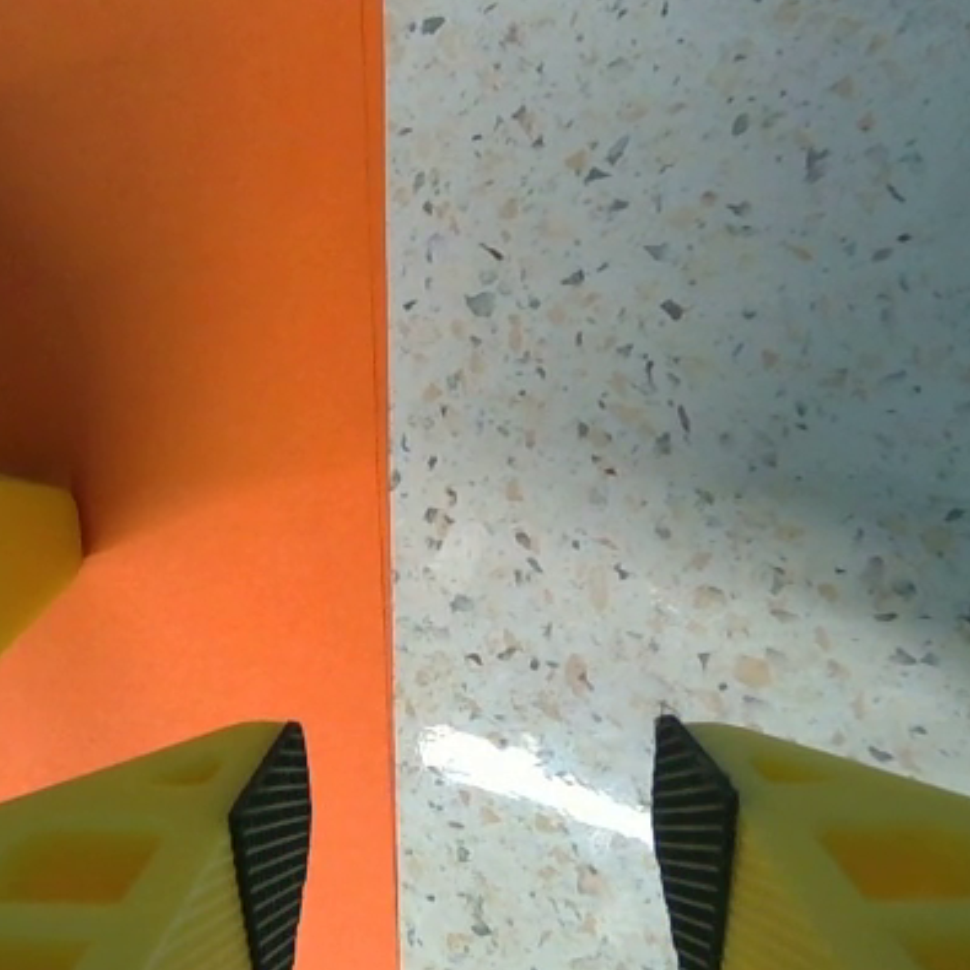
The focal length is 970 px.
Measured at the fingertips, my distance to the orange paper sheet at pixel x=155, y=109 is 12.1 centimetres.
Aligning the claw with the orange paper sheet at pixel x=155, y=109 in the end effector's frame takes 5.4 centimetres to the left and 4.7 centimetres up.
